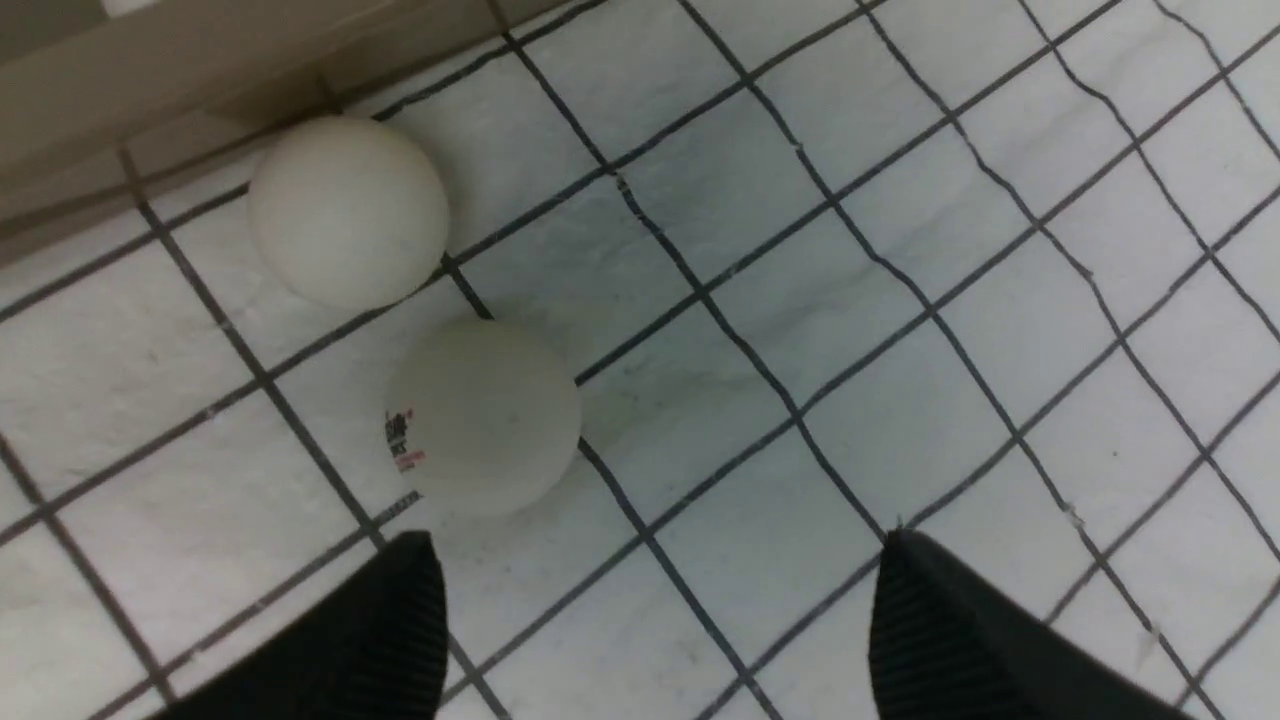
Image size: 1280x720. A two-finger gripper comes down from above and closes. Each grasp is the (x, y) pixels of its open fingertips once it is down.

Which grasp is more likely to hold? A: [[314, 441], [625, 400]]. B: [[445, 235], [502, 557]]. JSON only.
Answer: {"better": "A", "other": "blocked"}

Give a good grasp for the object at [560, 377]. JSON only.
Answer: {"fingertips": [[338, 373], [611, 477]]}

